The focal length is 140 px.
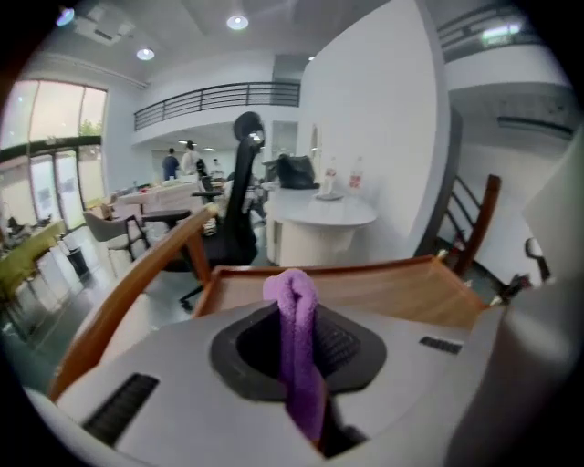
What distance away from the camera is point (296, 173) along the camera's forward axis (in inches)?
34.17

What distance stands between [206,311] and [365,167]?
1010 mm

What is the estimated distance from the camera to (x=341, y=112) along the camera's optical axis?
1.008 m

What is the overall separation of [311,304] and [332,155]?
150.3cm

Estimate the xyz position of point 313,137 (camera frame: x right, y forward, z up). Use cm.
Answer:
(29.0, 173.7, 138.4)

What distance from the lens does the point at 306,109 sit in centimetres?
242.9

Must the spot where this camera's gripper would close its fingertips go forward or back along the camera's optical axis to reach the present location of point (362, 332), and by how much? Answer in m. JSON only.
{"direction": "back", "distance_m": 0.054}

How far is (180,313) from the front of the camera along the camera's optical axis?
2.300 feet

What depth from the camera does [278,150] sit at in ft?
14.124

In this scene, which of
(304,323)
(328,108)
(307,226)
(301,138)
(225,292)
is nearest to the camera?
(304,323)

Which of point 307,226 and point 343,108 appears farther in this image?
point 343,108

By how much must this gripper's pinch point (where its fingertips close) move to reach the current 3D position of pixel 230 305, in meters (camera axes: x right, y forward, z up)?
(-0.120, 0.107, -0.075)

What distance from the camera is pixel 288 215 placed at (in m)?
0.384

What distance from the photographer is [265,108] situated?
310.3cm

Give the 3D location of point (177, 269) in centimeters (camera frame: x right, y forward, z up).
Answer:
(-61.7, 59.5, -19.4)

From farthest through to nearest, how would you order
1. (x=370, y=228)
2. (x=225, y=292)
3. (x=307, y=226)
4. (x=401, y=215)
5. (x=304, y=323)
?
(x=370, y=228), (x=401, y=215), (x=307, y=226), (x=225, y=292), (x=304, y=323)

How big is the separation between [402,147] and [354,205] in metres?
0.378

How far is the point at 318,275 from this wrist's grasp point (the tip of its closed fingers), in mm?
200

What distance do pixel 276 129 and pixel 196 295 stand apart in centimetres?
495.4

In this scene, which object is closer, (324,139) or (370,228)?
(370,228)

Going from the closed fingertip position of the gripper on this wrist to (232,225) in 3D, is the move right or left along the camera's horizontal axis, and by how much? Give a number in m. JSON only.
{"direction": "left", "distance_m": 0.294}

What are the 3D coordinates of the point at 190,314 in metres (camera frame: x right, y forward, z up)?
(-0.692, 0.717, -0.546)

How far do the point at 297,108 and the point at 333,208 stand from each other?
4.519 m

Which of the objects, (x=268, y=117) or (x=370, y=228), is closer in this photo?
(x=370, y=228)

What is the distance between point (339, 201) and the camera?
62.9 centimetres

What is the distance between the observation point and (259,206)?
8.138 feet

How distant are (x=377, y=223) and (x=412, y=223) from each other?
0.226 m
